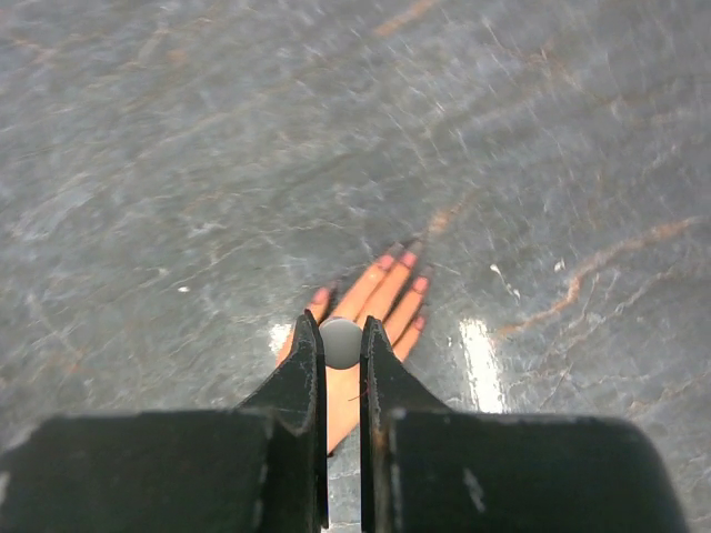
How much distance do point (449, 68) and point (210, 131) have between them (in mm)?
213

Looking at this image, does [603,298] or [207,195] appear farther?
[207,195]

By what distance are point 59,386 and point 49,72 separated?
0.997 feet

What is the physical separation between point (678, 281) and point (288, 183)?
31.1cm

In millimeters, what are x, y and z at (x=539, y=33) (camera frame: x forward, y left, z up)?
(339, -147, 185)

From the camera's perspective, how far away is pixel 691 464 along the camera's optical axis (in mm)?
311

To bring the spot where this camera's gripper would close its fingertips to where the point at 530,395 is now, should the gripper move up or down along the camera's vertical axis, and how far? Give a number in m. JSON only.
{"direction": "down", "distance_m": 0.078}

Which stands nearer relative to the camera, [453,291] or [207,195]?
[453,291]

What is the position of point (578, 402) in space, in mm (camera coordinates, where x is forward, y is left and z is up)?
(326, -170, -102)

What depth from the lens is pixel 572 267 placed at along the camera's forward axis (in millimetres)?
329

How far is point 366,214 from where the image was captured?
0.359m

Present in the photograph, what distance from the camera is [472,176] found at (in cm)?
34.5

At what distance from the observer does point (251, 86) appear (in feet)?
1.250

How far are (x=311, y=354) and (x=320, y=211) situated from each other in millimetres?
269

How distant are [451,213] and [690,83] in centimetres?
19.7

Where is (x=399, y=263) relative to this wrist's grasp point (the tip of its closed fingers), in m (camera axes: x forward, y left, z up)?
(0.182, -0.037, 0.024)

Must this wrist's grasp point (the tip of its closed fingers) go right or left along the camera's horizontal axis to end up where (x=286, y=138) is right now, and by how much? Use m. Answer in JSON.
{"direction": "left", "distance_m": 0.056}

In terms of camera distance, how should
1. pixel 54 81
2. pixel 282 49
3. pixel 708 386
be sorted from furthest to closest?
pixel 54 81 > pixel 282 49 > pixel 708 386

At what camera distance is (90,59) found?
16.19 inches

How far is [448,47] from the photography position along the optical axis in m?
0.351

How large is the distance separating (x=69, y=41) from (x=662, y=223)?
0.547 meters

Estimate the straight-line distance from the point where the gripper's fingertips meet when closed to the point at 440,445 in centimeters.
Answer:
11.6

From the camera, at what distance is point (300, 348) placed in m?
0.112

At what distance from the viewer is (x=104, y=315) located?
1.312 ft

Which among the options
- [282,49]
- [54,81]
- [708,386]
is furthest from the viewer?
[54,81]

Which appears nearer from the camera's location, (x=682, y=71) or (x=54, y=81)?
(x=682, y=71)

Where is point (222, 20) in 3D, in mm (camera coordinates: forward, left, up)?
(388, 118, 223)
